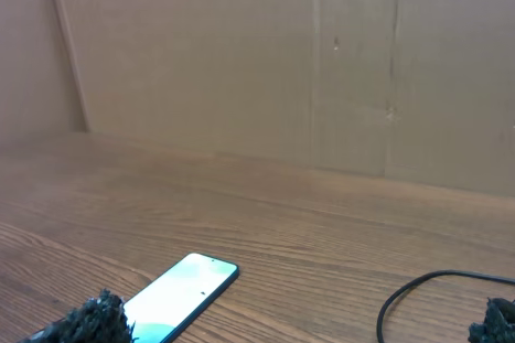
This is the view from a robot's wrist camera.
What is the projected distance from the fingertips to the phone at column 168, row 304 along the approach direction?

Approx. 20.0 centimetres.

Is the phone at column 168, row 304 right of the gripper or left of it?

The answer is left.

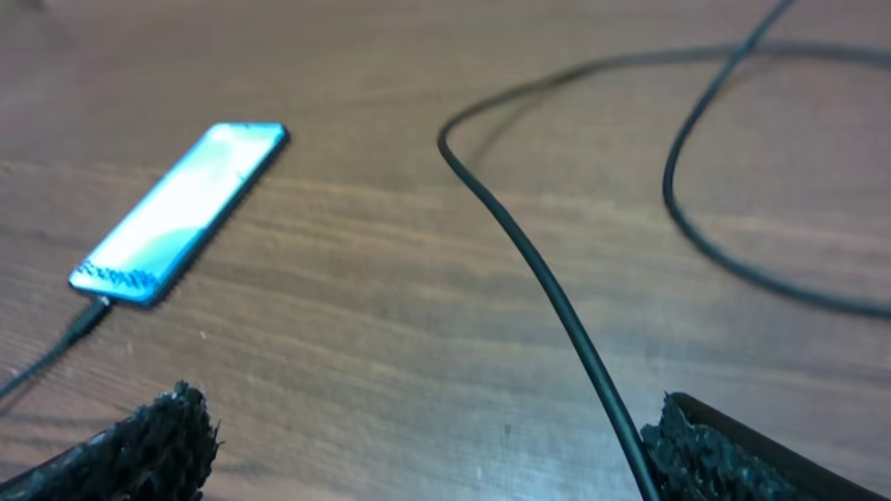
What is the projected distance from the fingertips to the phone at column 131, row 269 along the approach direction?

Approx. 16.3 centimetres.

Is the phone at column 131, row 269 right of the gripper or left of it?

The answer is left.

